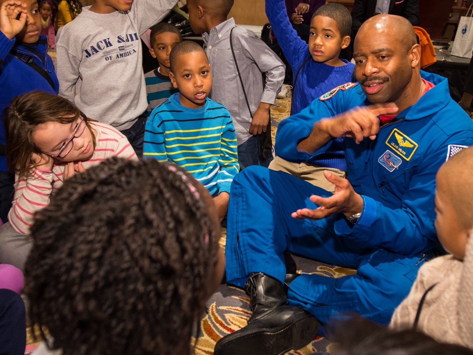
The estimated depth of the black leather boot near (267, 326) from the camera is 4.2 ft.
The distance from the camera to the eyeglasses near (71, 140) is 4.7 ft.
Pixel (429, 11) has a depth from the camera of 13.5 ft.
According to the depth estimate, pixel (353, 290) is 4.3 ft from the camera.
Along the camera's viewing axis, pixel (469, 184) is 2.9 ft out.
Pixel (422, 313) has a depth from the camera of 3.0 ft.
